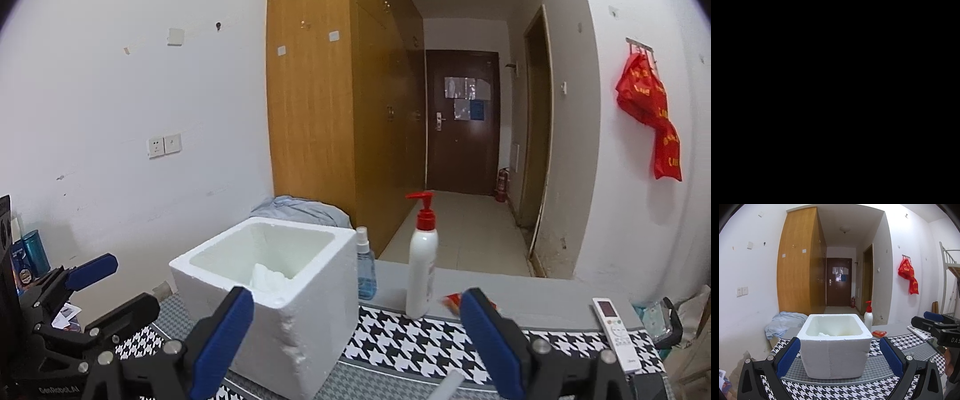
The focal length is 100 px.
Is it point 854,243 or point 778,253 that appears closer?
point 778,253

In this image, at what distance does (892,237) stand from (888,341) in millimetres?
1766

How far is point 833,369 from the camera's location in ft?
0.69

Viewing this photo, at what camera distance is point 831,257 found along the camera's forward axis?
3652 mm

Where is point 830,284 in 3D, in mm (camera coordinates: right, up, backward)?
(-379, 729, -3859)

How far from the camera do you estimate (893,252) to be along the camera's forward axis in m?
1.20

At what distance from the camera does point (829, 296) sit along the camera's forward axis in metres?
3.96

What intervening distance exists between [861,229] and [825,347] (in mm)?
2836

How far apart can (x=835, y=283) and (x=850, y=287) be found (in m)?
0.65

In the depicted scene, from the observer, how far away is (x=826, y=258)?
364.9 centimetres

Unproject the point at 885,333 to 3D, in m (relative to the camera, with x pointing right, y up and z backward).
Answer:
(0.257, -0.171, -0.464)

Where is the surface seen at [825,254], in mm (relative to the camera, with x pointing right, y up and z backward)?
(-530, 1832, -3318)

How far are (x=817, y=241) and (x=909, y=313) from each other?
225.5 centimetres

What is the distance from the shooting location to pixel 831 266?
3720mm

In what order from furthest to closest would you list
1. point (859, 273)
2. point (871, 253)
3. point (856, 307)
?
point (856, 307), point (859, 273), point (871, 253)

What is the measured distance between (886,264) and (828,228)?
1865 mm

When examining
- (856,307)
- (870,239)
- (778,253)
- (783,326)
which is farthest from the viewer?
(856,307)

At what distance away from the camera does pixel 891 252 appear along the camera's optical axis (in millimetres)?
1223

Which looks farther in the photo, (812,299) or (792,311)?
(812,299)

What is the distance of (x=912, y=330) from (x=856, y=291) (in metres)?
3.35

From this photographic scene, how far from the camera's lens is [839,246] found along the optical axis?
3546 millimetres

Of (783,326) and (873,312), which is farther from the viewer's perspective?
(873,312)

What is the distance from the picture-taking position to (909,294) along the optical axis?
4.409ft
